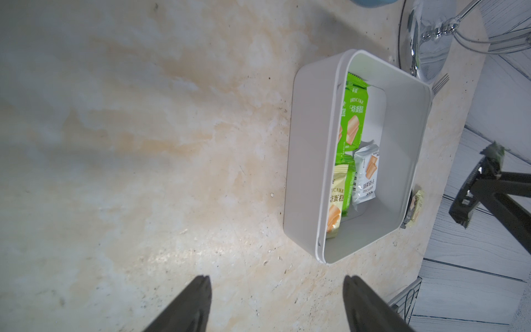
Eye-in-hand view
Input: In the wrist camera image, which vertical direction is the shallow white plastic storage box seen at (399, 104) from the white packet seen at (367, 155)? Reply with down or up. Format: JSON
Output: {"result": "up"}
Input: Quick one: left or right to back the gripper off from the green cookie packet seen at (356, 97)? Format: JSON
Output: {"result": "left"}
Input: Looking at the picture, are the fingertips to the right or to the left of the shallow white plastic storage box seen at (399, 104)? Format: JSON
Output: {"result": "left"}
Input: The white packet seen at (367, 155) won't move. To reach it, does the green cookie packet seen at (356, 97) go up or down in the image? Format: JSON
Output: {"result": "down"}
